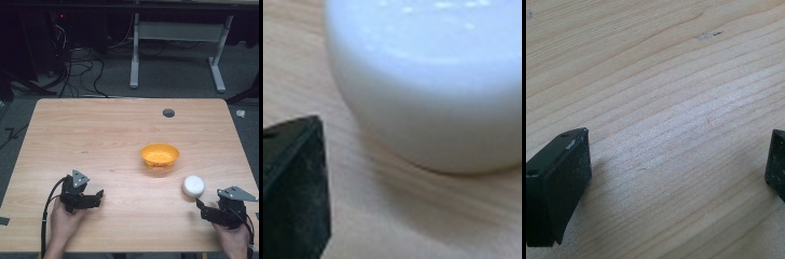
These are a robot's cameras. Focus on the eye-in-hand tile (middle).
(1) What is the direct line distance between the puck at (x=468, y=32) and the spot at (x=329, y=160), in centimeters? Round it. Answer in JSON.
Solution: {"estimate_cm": 5}
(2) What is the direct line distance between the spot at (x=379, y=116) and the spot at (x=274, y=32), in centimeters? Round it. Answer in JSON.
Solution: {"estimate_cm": 7}
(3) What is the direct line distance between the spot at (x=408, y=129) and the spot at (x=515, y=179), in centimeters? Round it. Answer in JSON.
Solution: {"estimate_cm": 3}
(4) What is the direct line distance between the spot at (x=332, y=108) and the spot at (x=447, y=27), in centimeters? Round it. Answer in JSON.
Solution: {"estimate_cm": 5}
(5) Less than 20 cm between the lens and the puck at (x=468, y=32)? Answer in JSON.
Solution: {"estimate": true}
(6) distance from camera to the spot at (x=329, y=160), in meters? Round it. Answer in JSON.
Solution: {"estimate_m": 0.15}
